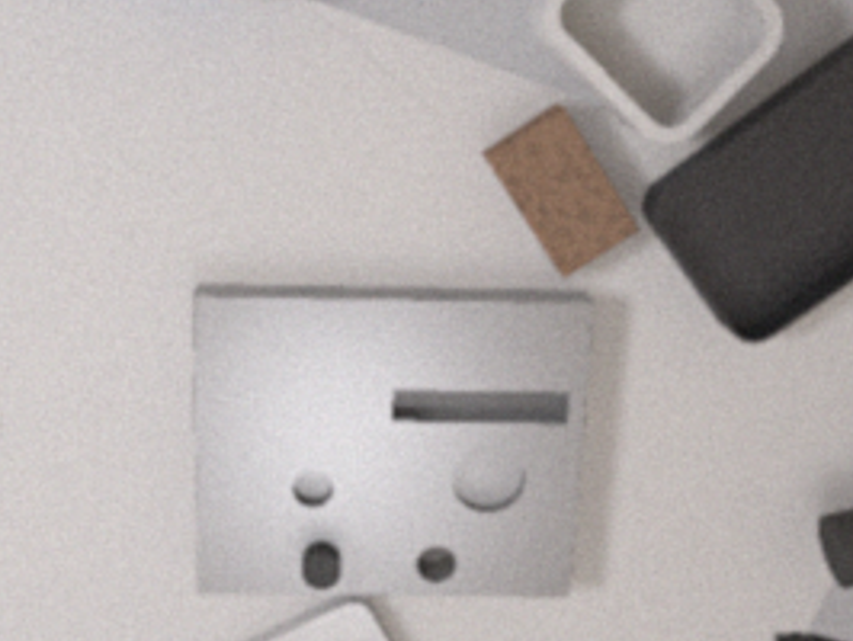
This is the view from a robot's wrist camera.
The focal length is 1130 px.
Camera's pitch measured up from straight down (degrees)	17
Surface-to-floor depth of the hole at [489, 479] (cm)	0.7
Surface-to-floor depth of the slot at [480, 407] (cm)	1.6
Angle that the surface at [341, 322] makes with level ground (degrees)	0
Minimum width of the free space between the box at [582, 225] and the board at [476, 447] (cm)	0.9
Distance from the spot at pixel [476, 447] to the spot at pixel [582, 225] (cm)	9.5
